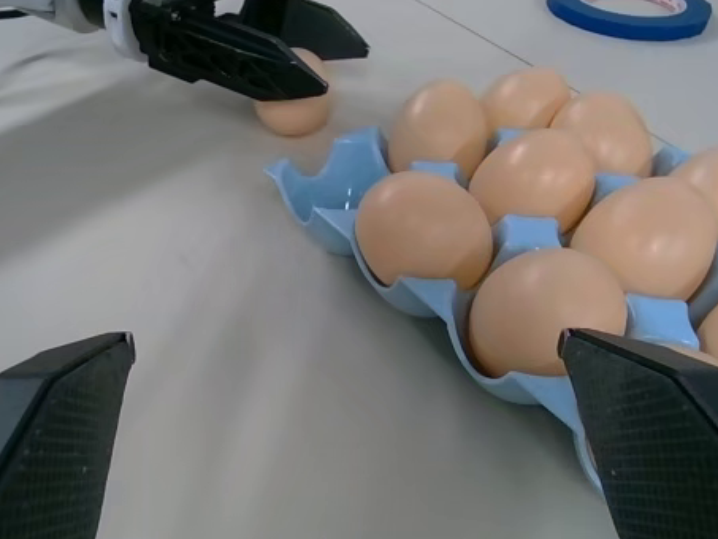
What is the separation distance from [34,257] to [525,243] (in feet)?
0.622

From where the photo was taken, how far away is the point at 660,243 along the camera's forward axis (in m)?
0.203

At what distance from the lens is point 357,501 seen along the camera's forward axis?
0.173 meters

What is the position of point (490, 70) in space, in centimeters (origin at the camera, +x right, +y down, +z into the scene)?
(8.0, -12.2, 39.6)

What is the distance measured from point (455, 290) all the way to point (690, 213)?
0.077 meters

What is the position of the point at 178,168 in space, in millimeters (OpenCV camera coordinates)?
(-87, -49, 299)

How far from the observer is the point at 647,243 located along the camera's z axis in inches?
8.01

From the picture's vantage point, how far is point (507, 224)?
8.50 inches

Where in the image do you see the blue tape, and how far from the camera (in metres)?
[630, 5], 0.496 metres

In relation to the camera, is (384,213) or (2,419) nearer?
(2,419)

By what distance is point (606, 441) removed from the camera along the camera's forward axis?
91mm

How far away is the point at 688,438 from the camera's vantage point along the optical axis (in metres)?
0.072

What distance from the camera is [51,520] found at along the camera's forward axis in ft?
0.222

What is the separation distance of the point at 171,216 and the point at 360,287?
92mm

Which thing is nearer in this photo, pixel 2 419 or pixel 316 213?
pixel 2 419

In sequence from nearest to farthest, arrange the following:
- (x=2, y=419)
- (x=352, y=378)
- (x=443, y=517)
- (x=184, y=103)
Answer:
(x=2, y=419) < (x=443, y=517) < (x=352, y=378) < (x=184, y=103)

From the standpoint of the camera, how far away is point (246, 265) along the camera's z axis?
0.811 feet

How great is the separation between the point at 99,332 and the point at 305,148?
14.5 cm
